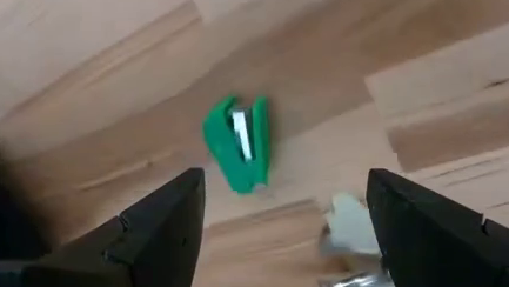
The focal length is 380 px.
Horizontal direction the white-grey stapler at (354, 249) must be moved in the image to align with the gripper: left.
If the small green staple remover at (239, 144) were picked up and set down at the white-grey stapler at (354, 249), it would have traveled across the image to the right.
Sliding the small green staple remover at (239, 144) over to the white-grey stapler at (354, 249) would move it in the image in this vertical direction: down.
